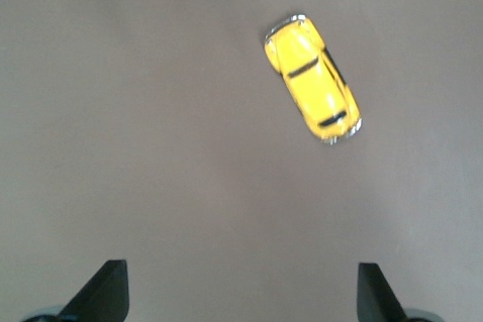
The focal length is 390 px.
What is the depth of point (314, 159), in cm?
37.2
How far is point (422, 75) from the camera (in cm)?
34.1
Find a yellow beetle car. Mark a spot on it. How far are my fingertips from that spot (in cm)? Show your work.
Where the fingertips would meet: pixel (246, 271), depth ≈ 16.4 cm
Yellow beetle car: pixel (297, 54), depth ≈ 32.4 cm
Forward = object depth - fingertip depth = 32.4 - 16.4 = 16.0 cm
Right of the fingertips ≈ 3.2 cm
Down from the fingertips ≈ -12.2 cm
Distance = √(forward² + right² + down²) = √(16.0² + 3.2² + (-12.2)²) = 20.4 cm
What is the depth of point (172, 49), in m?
0.361
